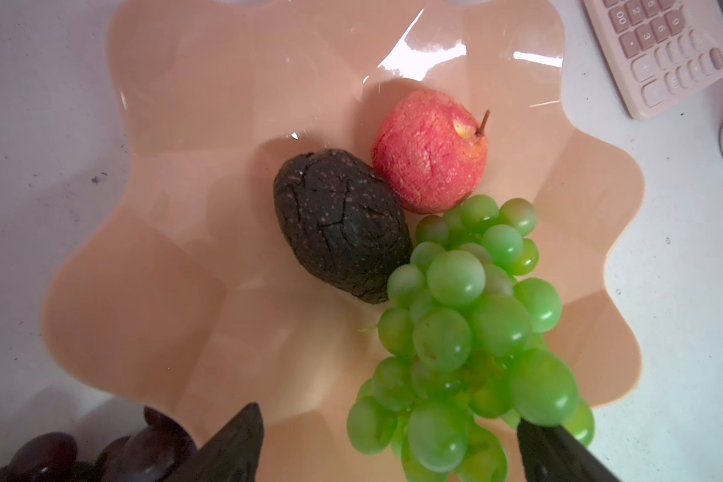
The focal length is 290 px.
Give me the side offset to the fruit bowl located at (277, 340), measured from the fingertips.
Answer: Left: 5.6 centimeters.
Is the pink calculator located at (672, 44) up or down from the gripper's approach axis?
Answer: Up.
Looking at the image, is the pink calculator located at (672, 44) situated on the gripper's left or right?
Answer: Right.
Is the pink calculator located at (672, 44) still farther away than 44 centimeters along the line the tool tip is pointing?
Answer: No.
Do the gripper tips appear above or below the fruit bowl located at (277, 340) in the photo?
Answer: Below.
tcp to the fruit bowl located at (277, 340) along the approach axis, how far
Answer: 5.4 centimeters.
